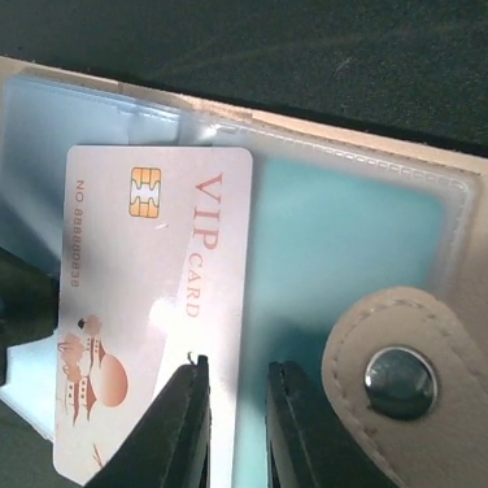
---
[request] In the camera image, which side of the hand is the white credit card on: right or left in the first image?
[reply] left
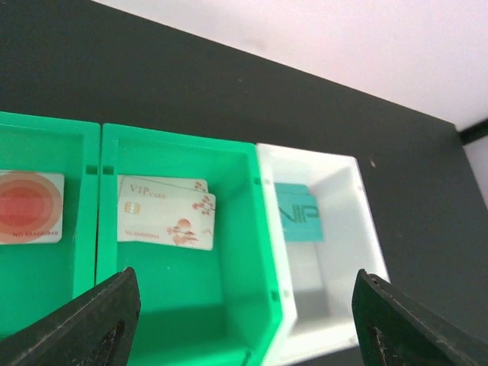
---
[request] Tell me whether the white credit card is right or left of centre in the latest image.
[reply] left
